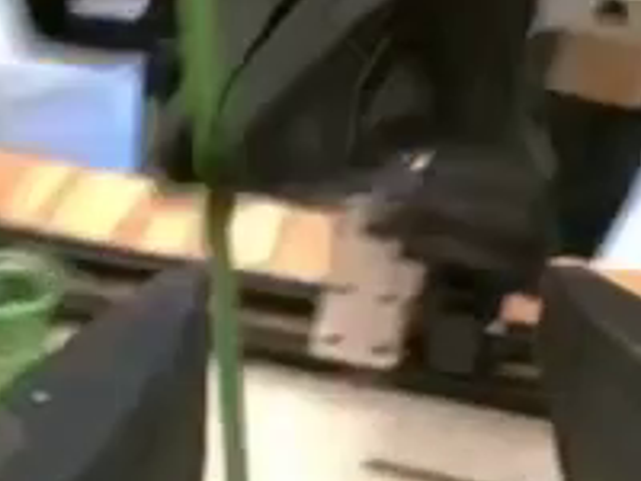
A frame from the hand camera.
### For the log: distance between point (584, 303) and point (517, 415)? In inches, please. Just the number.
22.1

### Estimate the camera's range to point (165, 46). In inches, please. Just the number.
9.6

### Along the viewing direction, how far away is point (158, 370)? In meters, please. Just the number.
0.082

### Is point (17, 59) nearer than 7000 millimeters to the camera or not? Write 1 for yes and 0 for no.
1

